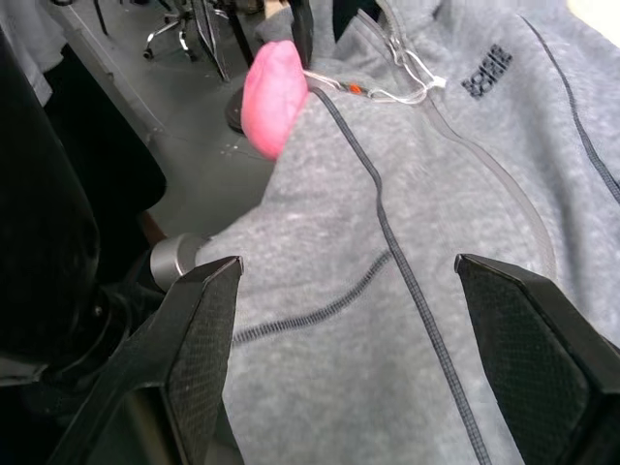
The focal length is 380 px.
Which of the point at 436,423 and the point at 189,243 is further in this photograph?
the point at 189,243

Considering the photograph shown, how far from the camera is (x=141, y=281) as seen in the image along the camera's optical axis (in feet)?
1.394

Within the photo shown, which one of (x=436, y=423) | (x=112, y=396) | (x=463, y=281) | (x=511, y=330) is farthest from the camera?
(x=436, y=423)

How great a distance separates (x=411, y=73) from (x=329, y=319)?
0.226 metres

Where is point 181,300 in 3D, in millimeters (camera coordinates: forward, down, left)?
(74, 13, 24)

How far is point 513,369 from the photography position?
0.248 ft

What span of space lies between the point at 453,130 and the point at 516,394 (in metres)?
0.242

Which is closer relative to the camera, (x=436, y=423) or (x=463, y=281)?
(x=463, y=281)

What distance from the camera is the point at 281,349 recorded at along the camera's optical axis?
20.7 centimetres

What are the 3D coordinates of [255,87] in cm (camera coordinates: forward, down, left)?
(28.8, -10.9, 3.8)

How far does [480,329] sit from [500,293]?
0.014 metres

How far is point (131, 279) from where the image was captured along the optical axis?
417 millimetres

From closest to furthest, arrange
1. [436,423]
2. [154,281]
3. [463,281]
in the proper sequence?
[463,281]
[436,423]
[154,281]

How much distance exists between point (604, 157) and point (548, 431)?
0.725 feet

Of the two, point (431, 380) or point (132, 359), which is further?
point (431, 380)

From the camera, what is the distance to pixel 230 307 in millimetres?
96

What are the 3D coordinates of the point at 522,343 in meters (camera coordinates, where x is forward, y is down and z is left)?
(0.073, 0.021, -0.042)

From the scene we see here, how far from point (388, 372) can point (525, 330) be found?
0.422 feet

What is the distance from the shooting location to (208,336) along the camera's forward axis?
0.077 meters

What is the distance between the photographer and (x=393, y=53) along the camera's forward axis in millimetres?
329

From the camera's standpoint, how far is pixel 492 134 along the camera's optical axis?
0.260 metres

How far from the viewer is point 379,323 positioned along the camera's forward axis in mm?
205
